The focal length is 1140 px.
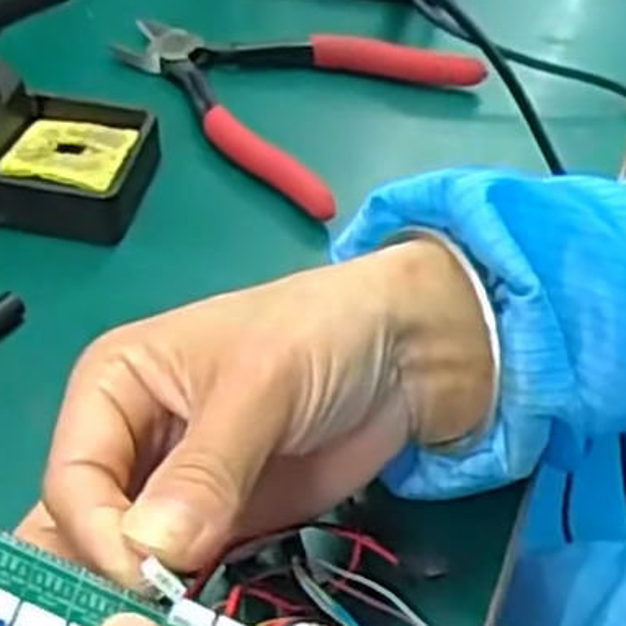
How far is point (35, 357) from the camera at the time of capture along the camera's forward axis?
0.433 meters

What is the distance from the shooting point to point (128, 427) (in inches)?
10.77

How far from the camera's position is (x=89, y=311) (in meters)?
0.457

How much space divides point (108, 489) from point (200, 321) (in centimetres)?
5.3

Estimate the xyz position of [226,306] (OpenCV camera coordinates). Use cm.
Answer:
(-2.2, -0.2, 29.0)

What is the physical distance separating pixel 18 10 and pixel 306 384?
0.254 meters

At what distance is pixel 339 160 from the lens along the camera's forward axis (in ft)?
1.924

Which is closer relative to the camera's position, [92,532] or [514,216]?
[92,532]

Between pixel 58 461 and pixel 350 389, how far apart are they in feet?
0.236

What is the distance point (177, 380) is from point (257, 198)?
0.786 ft

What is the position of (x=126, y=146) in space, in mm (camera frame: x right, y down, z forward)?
(-83, -74, 501)

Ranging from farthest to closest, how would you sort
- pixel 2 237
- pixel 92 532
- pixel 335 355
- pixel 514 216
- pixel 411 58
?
pixel 411 58 > pixel 2 237 > pixel 514 216 > pixel 335 355 > pixel 92 532

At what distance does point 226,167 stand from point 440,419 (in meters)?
0.237

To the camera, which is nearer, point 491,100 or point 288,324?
point 288,324

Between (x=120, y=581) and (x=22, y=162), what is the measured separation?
0.296 metres

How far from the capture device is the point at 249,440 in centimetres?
25.4

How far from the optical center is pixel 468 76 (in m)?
0.581

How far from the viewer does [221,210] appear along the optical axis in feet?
1.654

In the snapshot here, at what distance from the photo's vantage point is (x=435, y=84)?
0.586 meters

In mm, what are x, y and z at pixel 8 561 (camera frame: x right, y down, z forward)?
(-60, 49, 219)

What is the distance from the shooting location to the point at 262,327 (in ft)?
0.902

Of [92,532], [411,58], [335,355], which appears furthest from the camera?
[411,58]

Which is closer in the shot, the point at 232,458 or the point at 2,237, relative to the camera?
the point at 232,458
